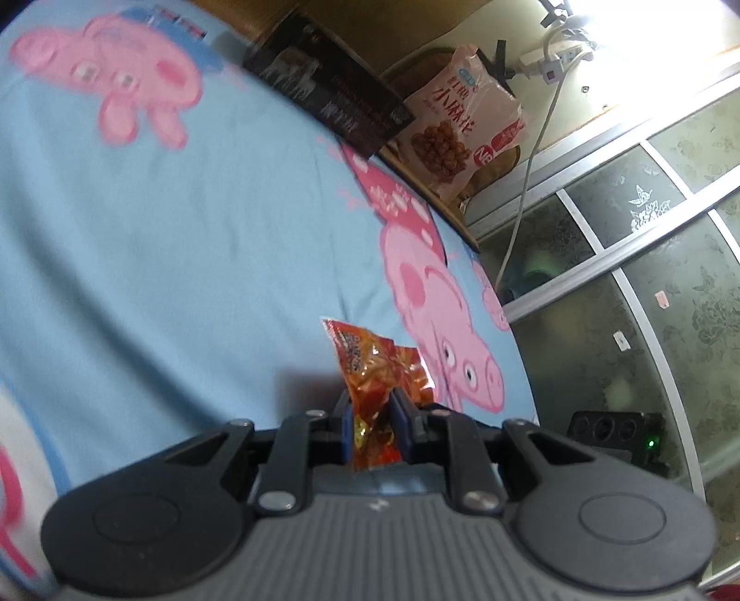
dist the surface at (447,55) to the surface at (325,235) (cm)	46
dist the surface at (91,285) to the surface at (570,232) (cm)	80
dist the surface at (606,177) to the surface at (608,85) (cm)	23
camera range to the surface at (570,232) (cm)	66
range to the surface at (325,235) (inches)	9
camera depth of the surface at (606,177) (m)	0.62
